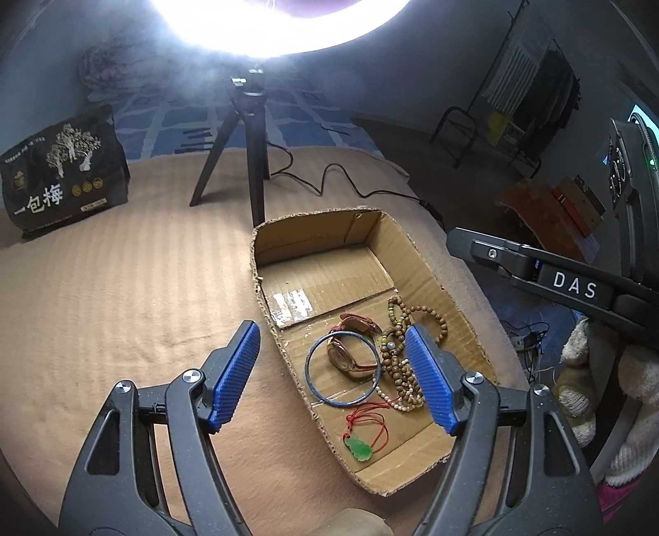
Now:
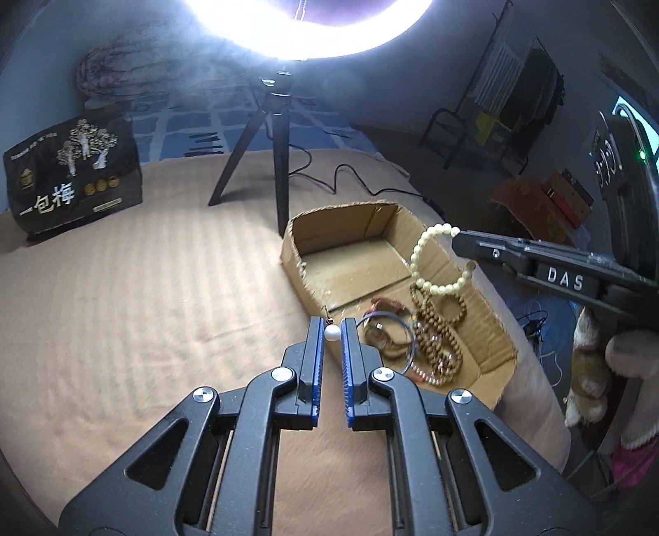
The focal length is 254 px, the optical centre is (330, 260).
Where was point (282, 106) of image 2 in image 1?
[255, 107]
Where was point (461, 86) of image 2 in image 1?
[475, 85]
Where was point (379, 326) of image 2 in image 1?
[341, 346]
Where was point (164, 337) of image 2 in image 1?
[133, 339]
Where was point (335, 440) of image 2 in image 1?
[285, 456]
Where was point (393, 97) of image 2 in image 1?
[404, 92]
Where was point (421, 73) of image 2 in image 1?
[433, 70]
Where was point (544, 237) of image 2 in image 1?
[552, 244]
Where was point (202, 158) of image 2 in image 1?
[188, 157]
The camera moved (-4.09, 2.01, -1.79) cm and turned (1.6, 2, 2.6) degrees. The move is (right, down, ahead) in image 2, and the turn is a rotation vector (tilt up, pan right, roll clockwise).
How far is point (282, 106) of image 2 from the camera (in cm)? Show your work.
Same point in image 1: (255, 107)
Lens distortion: too large to triangulate
Depth ≈ 24.3 cm
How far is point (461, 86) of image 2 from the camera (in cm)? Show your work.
Same point in image 1: (475, 85)
Lens distortion: too large to triangulate
Depth ≈ 158.9 cm
